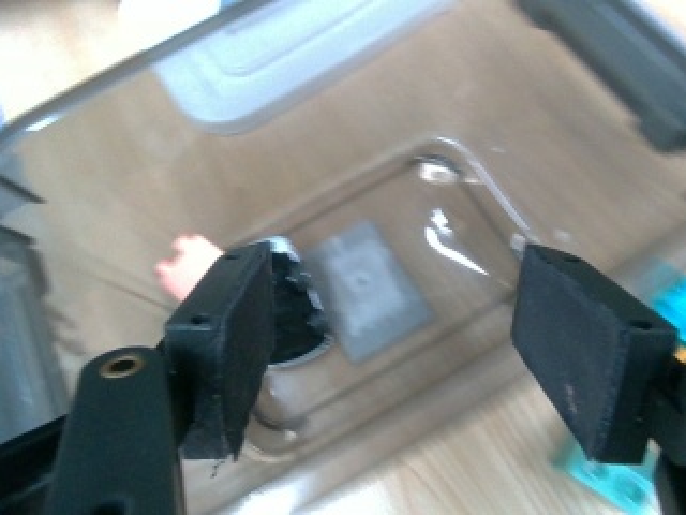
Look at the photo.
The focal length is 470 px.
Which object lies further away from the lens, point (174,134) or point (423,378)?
Point (174,134).
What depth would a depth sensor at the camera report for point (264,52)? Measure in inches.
12.9 in.
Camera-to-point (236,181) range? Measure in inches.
11.9 in.
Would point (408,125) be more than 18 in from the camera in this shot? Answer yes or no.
No.
